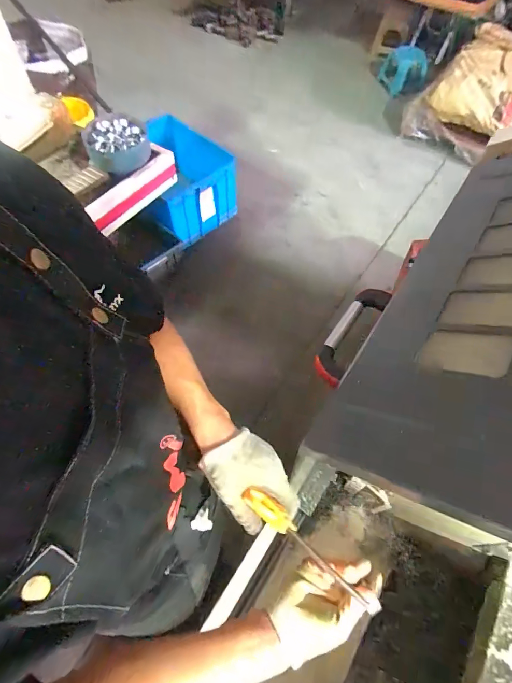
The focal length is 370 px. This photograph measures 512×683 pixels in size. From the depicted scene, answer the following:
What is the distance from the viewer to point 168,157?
1215 mm

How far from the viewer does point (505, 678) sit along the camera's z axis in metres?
0.508

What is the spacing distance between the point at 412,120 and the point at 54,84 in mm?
2190

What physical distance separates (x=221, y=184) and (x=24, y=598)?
207.6 centimetres

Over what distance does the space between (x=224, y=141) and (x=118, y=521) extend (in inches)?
104.60

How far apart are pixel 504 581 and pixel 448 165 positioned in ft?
8.204

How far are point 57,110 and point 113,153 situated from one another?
30.4cm

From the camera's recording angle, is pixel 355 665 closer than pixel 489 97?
Yes

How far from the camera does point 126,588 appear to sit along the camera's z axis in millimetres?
312

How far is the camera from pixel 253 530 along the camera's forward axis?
0.400m

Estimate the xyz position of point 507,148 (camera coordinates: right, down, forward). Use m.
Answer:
(0.403, -0.310, 0.600)

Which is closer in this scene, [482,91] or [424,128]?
[482,91]

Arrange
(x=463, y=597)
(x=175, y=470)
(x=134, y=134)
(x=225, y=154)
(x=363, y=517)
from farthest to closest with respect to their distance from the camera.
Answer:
(x=225, y=154) → (x=134, y=134) → (x=363, y=517) → (x=463, y=597) → (x=175, y=470)

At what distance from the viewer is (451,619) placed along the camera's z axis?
0.662 meters

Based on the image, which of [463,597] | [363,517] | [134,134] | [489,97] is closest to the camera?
[463,597]

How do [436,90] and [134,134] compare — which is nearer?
[134,134]

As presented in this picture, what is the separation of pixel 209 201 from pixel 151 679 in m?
1.843

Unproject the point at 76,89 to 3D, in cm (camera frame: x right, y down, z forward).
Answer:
(-102.3, -143.7, 213.7)

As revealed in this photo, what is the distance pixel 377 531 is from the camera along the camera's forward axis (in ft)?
2.542

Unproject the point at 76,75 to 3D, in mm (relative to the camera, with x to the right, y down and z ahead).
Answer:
(-1016, -1508, 2123)

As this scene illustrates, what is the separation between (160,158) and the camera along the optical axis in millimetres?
1196

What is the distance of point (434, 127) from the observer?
7.791 feet

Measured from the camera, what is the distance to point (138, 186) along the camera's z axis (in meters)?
1.222
